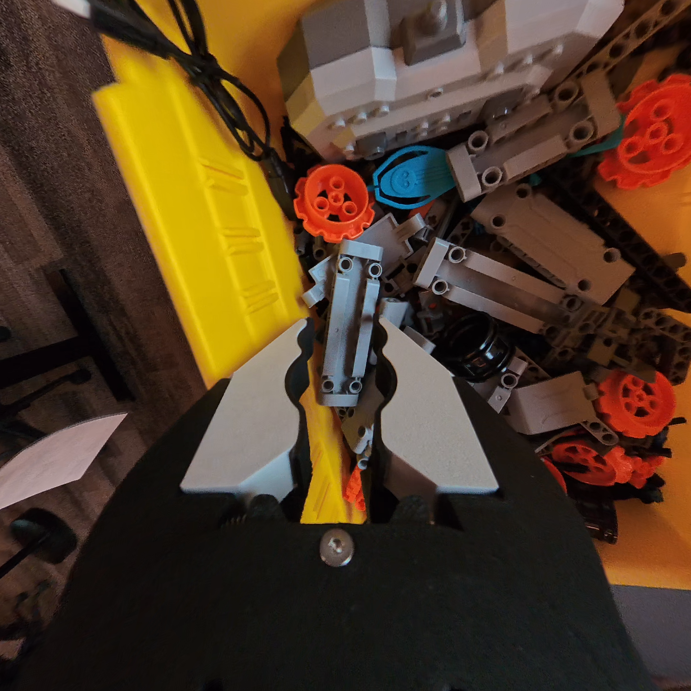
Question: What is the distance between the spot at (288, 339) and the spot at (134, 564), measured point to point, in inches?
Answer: 3.0 inches

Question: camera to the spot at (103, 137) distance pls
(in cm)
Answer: 87.6 centimeters

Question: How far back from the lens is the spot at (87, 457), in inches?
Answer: 40.9 inches

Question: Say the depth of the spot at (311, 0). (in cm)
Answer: 9.3 centimeters

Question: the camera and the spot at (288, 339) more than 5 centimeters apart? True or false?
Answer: True

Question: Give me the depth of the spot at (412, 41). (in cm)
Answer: 8.6 centimeters

